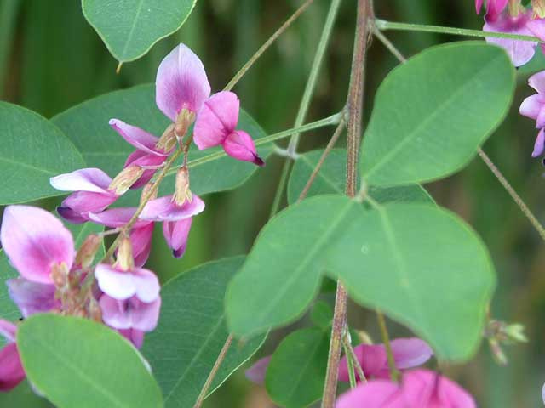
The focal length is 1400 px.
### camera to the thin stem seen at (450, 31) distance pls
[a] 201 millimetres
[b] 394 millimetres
a

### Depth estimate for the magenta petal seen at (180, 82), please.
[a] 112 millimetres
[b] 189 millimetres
b

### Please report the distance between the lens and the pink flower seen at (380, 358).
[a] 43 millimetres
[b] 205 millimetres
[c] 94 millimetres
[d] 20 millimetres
b

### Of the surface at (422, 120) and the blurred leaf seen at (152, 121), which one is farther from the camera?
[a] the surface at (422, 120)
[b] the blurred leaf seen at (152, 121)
b

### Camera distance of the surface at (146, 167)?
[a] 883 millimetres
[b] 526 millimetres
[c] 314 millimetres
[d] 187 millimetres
d

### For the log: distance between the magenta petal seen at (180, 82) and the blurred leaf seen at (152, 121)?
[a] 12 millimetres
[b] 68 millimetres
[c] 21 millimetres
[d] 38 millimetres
d

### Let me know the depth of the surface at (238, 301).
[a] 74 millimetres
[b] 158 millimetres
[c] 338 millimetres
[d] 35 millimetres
b

